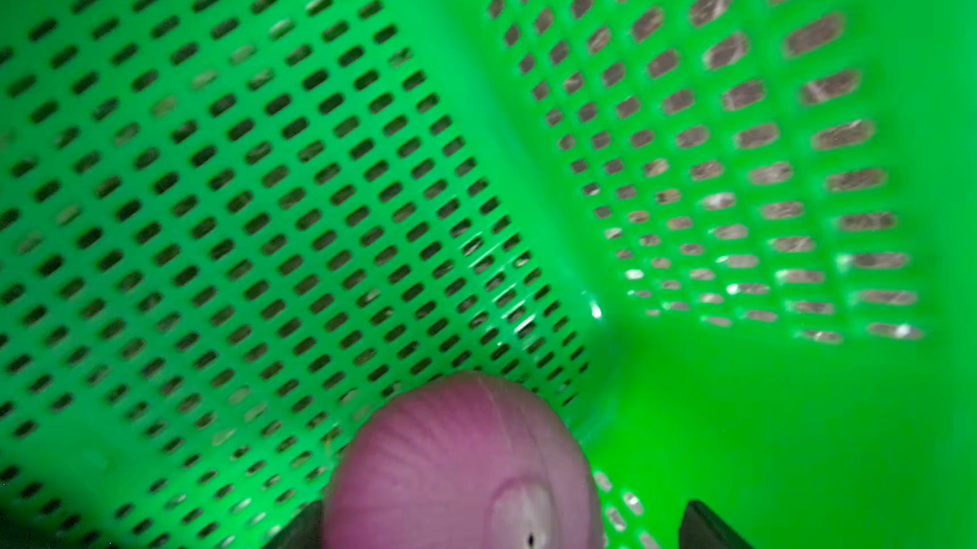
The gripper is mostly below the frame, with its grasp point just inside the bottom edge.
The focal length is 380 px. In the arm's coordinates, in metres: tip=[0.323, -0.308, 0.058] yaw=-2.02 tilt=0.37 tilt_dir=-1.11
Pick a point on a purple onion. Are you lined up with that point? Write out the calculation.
Purple onion: at (462, 514)
Spot straight below the gripper: (499, 524)
Offset right in the picture ≈ -0.010 m
Offset up in the picture ≈ 0.012 m
Picture right, in the arm's axes = (cos(yaw), sin(yaw)) = (cos(-2.02), sin(-2.02)) = (-0.434, -0.901)
Picture up, in the arm's axes = (-sin(yaw), cos(yaw)) = (0.901, -0.434)
Move = offset right · picture right + offset up · picture up = -0.010 · (-0.434, -0.901) + 0.012 · (0.901, -0.434) = (0.015, 0.004) m
Goal = tip + move = (0.323, -0.308) + (0.015, 0.004) = (0.338, -0.304) m
Distance to move = √(0.015² + 0.004²) = 0.016 m
Lined up (within 0.02 m)? 0.016 < 0.02, so yes
